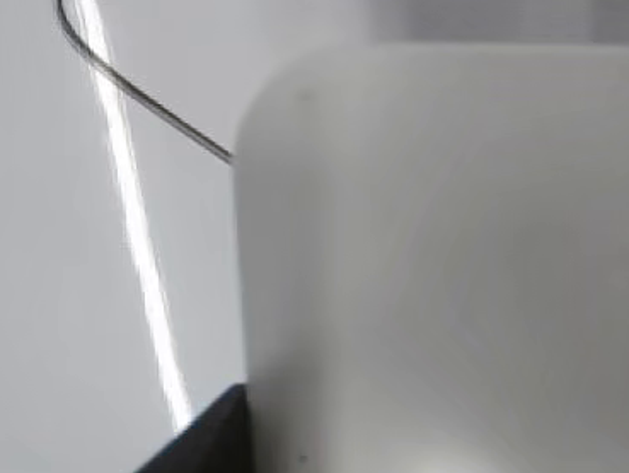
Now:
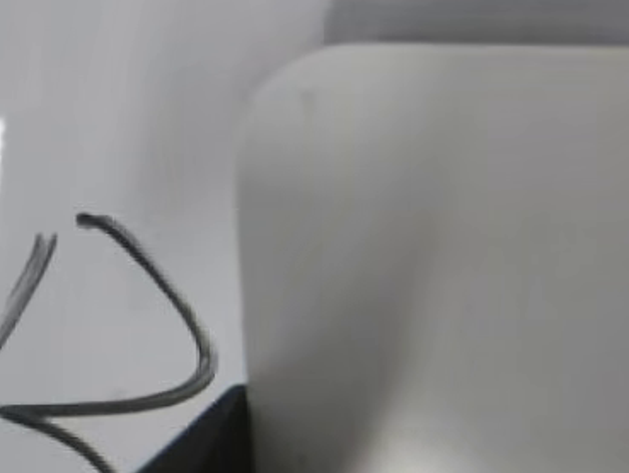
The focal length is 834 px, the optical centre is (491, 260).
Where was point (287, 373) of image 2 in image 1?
moved
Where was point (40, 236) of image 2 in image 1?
out of view
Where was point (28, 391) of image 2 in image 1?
out of view
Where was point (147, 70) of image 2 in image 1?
out of view
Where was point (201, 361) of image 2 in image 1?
out of view
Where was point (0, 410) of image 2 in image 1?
out of view
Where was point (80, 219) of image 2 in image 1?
out of view
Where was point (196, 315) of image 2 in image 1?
out of view
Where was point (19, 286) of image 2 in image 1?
out of view
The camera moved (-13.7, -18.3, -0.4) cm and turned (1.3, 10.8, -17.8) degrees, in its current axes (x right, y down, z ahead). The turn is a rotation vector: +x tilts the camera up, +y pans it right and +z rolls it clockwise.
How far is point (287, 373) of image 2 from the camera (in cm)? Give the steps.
Match in image 1: it moved, so can't triangulate
Depth by eye ≈ 10.4 cm
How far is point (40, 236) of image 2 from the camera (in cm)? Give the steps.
Match in image 1: out of view, so can't triangulate
Depth by eye ≈ 13.7 cm
